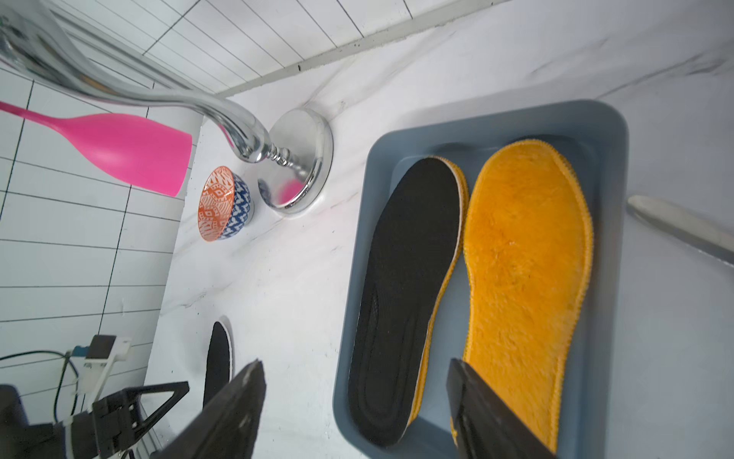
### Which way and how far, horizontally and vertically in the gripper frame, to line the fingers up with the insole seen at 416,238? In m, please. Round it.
Right by 0.05 m, down by 0.02 m.

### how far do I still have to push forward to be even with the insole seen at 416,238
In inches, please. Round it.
6 in.

